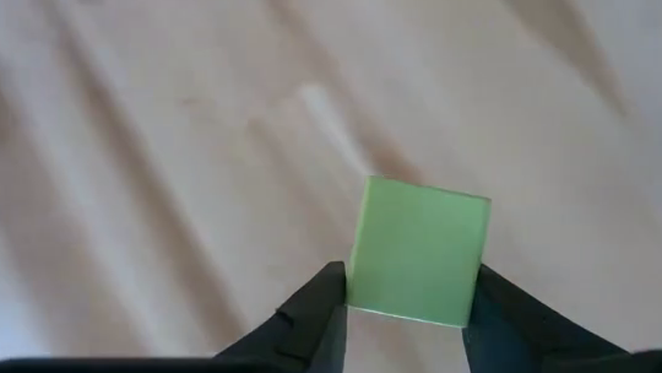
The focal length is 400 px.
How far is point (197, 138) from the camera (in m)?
0.193
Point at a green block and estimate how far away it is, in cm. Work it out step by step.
Pixel: (422, 222)
Opposite edges: (404, 316), (430, 188)
Size in the image = √((430 − 404)² + (316 − 188)²) = 131 px
Actual size ≈ 3.0 cm
Depth = focal length × actual size / size in the image = 400 × 3.0 / 131 = 9.2 cm
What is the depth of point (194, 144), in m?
0.193
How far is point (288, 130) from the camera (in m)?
0.189
